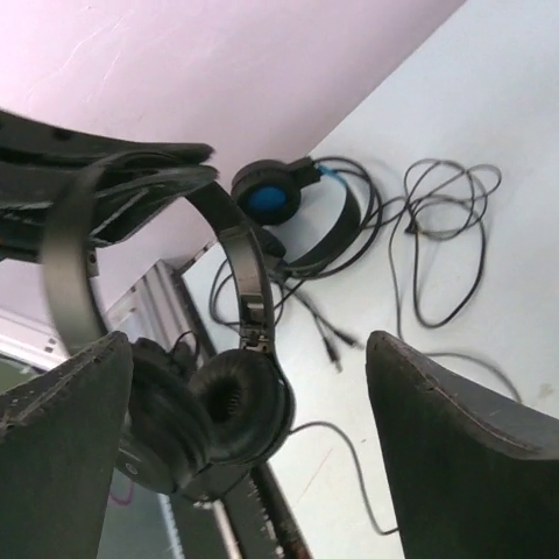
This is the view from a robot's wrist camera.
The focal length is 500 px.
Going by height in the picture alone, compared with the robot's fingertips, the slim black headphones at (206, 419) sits lower.
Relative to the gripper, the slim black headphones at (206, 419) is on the left.
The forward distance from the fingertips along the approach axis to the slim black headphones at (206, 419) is 15 millimeters.
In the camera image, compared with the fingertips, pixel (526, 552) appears lower.
